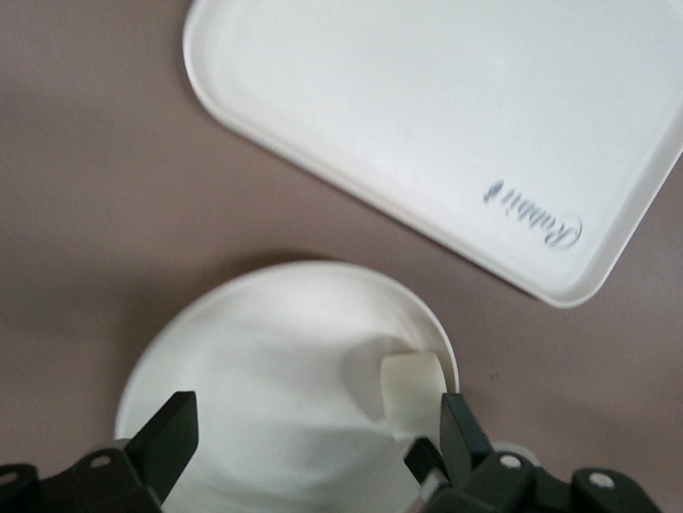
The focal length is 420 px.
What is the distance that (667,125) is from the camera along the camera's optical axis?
0.289 metres

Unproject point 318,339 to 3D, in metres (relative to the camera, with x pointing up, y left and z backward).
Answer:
(-0.047, 0.016, -0.250)

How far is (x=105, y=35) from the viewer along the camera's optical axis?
184mm

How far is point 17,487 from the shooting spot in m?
0.093

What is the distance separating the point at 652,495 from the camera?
0.398 m

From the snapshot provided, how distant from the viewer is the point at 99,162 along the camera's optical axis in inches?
7.70

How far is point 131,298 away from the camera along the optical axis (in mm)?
215

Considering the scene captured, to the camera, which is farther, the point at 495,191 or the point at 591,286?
the point at 591,286

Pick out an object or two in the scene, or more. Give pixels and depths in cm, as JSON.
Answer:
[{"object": "bun", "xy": [412, 386], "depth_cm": 25.2}, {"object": "tray", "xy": [428, 117], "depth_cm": 23.5}, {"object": "plate", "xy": [278, 374], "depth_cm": 24.8}]

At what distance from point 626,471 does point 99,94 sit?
0.497 m

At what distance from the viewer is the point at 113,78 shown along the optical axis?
18.9cm

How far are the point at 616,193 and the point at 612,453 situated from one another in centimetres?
23.5

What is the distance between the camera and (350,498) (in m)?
0.281

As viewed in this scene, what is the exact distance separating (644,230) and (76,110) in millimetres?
372

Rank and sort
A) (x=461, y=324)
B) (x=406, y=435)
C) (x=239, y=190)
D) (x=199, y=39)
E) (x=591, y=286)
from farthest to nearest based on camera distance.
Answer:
1. (x=591, y=286)
2. (x=461, y=324)
3. (x=406, y=435)
4. (x=239, y=190)
5. (x=199, y=39)

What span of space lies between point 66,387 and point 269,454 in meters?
0.122

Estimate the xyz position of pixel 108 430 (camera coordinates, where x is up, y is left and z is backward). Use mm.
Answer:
(-94, 132, -228)

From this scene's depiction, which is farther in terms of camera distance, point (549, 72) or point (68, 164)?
point (549, 72)
